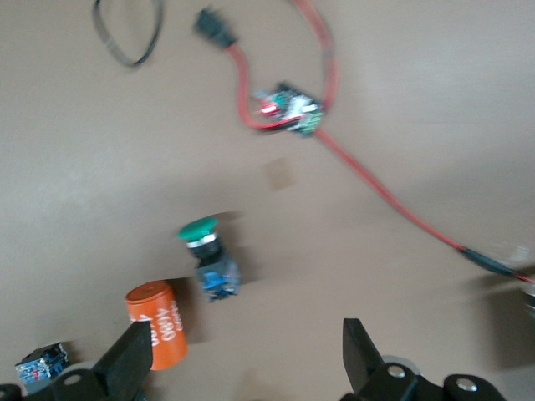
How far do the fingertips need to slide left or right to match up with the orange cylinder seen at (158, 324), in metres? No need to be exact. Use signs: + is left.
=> +0.10
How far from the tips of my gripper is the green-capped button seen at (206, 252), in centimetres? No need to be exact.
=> 16
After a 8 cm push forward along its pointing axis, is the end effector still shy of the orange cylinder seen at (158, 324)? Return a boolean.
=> True
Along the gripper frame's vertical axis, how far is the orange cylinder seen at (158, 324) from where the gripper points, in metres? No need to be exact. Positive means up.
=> -0.07
